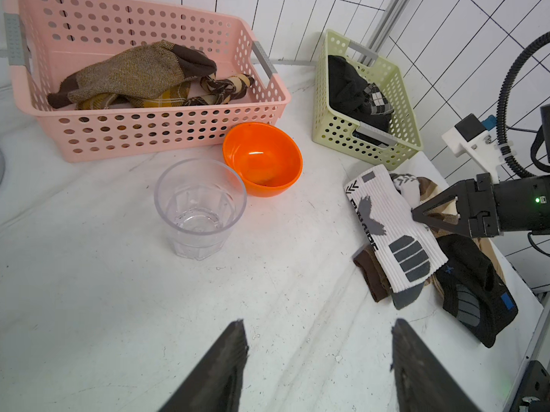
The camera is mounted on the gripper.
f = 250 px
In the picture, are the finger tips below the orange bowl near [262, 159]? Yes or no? yes
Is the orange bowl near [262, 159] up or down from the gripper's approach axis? down
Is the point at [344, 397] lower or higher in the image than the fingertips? lower
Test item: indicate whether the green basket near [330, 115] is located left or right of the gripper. right
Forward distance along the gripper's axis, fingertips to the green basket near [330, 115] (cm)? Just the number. 37.9
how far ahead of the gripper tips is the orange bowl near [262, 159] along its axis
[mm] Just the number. 306
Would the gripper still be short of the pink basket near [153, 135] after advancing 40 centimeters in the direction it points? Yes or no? no
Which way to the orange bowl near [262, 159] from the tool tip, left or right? left
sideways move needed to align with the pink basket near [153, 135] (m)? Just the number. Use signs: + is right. -0.198
